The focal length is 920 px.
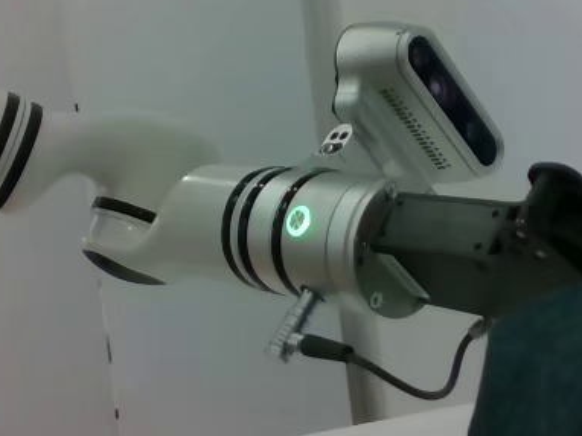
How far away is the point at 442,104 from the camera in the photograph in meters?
0.414

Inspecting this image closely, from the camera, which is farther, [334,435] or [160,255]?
[334,435]

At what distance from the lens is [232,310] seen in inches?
56.37

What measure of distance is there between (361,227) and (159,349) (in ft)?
3.593

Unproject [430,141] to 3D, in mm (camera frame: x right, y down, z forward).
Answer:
(65, -36, 426)

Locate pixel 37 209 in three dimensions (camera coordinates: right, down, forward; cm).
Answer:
(-37.2, -1.2, 136.5)

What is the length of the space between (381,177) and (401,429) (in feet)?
1.334

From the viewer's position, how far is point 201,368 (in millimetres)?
1424

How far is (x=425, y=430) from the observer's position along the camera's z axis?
2.382 ft

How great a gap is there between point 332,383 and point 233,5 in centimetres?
61.2

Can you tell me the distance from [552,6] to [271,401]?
81.5 cm

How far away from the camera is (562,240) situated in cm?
28.3

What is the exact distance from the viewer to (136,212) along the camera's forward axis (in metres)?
0.479

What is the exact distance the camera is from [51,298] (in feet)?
4.503

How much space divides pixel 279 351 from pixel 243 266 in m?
0.050

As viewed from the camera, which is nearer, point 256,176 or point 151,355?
point 256,176

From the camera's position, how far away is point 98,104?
142.9cm

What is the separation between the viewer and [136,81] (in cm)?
142.7

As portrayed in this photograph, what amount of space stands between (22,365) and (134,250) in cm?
96.5

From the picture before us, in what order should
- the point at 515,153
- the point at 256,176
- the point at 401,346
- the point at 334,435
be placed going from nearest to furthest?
the point at 256,176 < the point at 334,435 < the point at 515,153 < the point at 401,346

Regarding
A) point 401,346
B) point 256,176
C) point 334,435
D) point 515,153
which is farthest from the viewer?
point 401,346

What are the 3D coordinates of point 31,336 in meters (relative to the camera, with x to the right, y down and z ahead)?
(-0.380, 0.173, 1.368)

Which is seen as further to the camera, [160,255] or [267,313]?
[267,313]
